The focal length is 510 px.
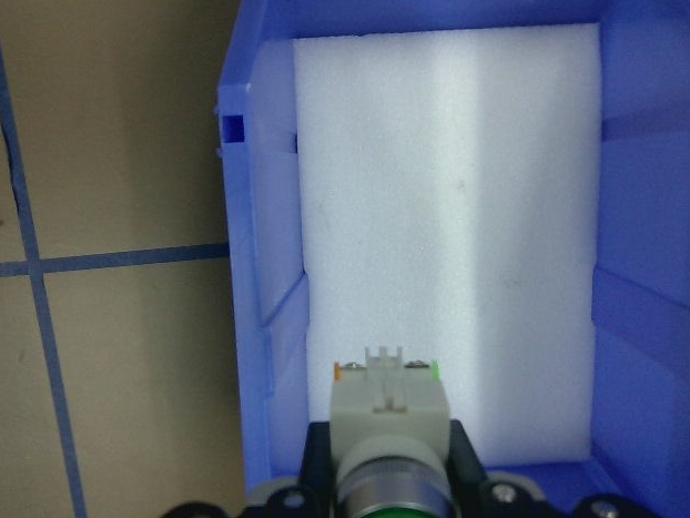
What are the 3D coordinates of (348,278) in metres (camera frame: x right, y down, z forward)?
(0.003, 0.013, 0.344)

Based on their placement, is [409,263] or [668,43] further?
[409,263]

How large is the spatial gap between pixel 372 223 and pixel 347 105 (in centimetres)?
7.6

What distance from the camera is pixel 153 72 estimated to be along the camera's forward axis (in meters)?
0.331

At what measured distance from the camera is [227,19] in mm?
322

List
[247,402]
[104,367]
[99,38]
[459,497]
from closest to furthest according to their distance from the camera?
1. [459,497]
2. [247,402]
3. [99,38]
4. [104,367]

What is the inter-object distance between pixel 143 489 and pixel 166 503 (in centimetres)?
2.0

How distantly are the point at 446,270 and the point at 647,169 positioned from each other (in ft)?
0.420

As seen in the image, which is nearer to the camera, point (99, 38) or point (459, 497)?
point (459, 497)

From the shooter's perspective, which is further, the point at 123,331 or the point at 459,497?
the point at 123,331

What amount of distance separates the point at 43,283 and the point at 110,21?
0.182 meters

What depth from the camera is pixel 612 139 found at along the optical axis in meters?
0.307

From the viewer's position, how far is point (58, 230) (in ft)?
1.157

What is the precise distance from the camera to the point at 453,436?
0.146 m

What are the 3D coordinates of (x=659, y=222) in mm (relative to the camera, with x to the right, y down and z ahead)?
(166, -19, 270)

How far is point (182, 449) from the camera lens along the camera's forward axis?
37.4 cm

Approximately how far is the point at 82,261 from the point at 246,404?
189mm

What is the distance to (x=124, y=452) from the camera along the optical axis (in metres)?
0.377

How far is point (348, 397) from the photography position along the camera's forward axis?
5.84 inches

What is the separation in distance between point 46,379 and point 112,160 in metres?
0.168

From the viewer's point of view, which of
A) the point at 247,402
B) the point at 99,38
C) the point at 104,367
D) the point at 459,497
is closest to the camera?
the point at 459,497

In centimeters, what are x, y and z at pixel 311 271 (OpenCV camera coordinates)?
(-2.3, 0.8, 34.4)

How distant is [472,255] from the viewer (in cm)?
33.7
